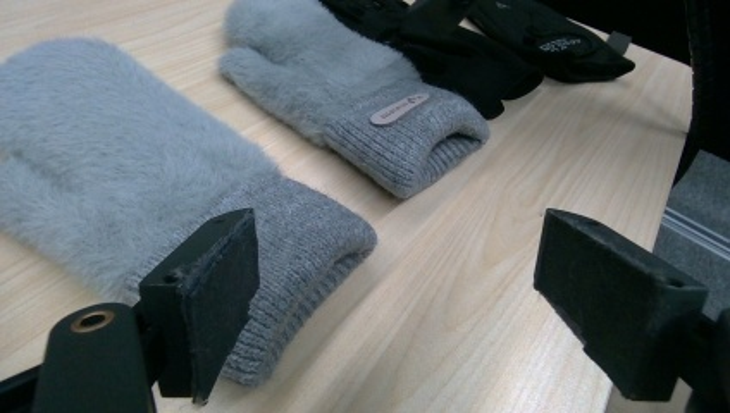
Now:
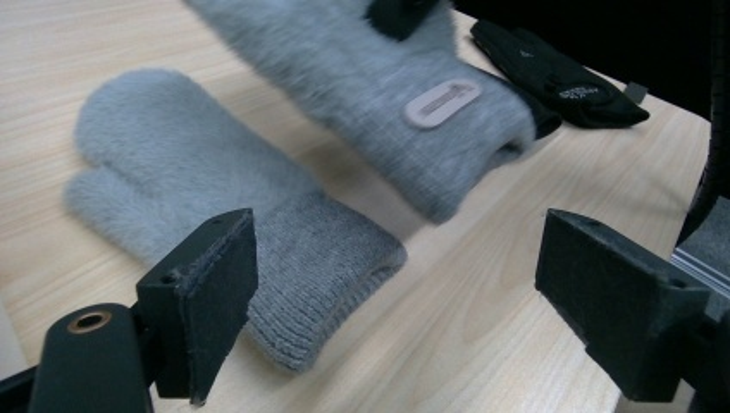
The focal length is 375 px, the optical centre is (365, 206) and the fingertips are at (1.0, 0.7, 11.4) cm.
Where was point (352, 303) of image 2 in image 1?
[315, 298]
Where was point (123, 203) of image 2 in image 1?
[37, 201]
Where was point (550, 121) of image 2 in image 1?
[529, 78]
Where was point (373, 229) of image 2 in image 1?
[335, 211]
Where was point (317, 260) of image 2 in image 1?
[270, 253]
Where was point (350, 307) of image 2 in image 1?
[313, 302]
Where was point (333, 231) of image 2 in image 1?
[288, 217]
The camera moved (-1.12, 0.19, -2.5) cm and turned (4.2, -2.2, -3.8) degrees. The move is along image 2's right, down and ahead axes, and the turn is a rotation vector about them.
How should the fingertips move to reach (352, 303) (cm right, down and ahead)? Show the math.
In image 1: (315, 298)
Lens distortion: small
With the camera's turn undone = (315, 298) rotated by (-4.2, 2.2, 3.8) degrees = (322, 324)
Shift in x = 322 − 352 = -30 px
Pixels from centre = 322 − 365 = -43 px
Depth = (focal length × move right − pixels from centre × move ahead) ÷ shift = (375 × (-1.12) − (-43) × (-2.5)) ÷ (-30) = (-420 − 107.5) ÷ (-30) = -527.5 ÷ (-30) = 17.6 cm
Right of the camera = (x − centre x) × depth ÷ focal length = (352 − 365) × 17.6 ÷ 375 = -0.6 cm
Down from the camera = (y − centre y) × depth ÷ focal length = (303 − 206) × 17.6 ÷ 375 = 4.6 cm
Offset = (right, down, depth) − fingertips = (-0.6, 4.6, 17.6) − (1.0, 0.7, 11.4) = (-1.6, 3.9, 6.2) cm
Between the fingers? no
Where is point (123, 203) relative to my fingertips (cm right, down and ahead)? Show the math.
In image 1: (37, 201)
Lens distortion: small
With the camera's turn undone = (37, 201) rotated by (-4.2, 2.2, 3.8) degrees = (62, 208)
Shift in x = 62 − 123 = -61 px
Pixels from centre = 62 − 365 = -303 px
Depth = (focal length × move right − pixels from centre × move ahead) ÷ shift = (375 × (-1.12) − (-303) × (-2.5)) ÷ (-61) = (-420 − 757.5) ÷ (-61) = -1177.5 ÷ (-61) = 19.3 cm
Right of the camera ≈ -12.6 cm
Down from the camera ≈ -0.1 cm
Offset = (right, down, depth) − fingertips = (-12.6, -0.1, 19.3) − (1.0, 0.7, 11.4) = (-13.6, -0.8, 7.9) cm
Between the fingers? no
